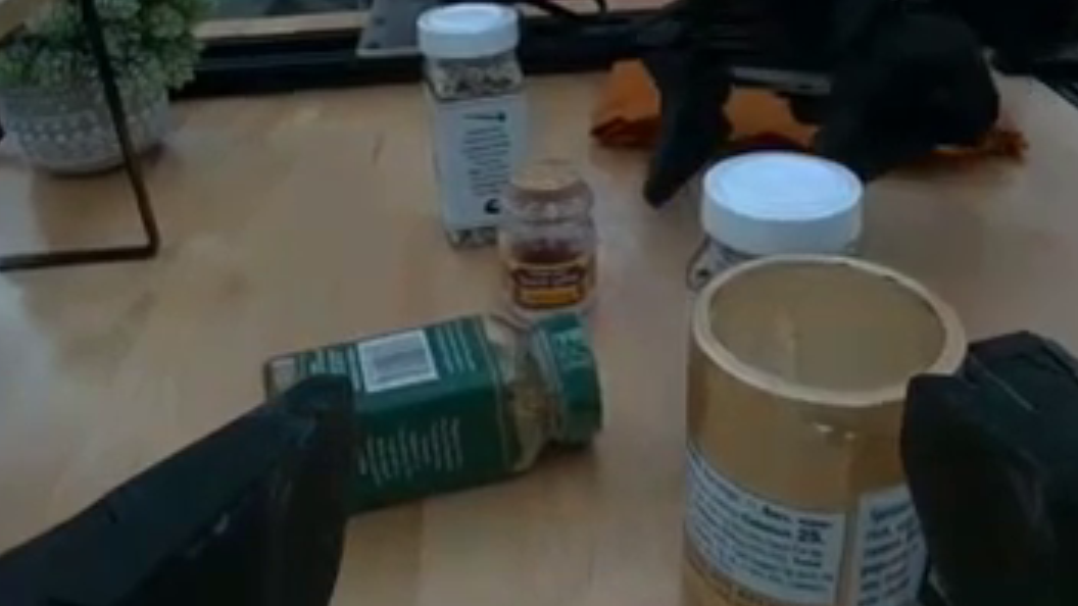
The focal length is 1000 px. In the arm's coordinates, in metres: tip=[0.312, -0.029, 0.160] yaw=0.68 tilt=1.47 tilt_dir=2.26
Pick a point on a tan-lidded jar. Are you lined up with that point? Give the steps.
Tan-lidded jar: pixel (816, 329)
Going straight down, the gripper lands: below the picture
Gap right in the picture: about 0.051 m
Gap up in the picture: about 0.114 m
Picture right, in the arm's axes = (cos(yaw), sin(yaw)) = (cos(0.68), sin(0.68)) = (0.778, 0.629)
Picture up, in the arm's axes = (-sin(yaw), cos(yaw)) = (-0.629, 0.778)
Move = gap right * picture right + gap up * picture up = 0.051 * (0.778, 0.629) + 0.114 * (-0.629, 0.778) = (-0.032, 0.121) m
Target = tip + move = (0.312, -0.029) + (-0.032, 0.121) = (0.280, 0.092) m
Distance to move = sqrt((-0.032)^2 + 0.121^2) = 0.125 m
Lined up (within 0.02 m)? 0.125 >= 0.02, so no
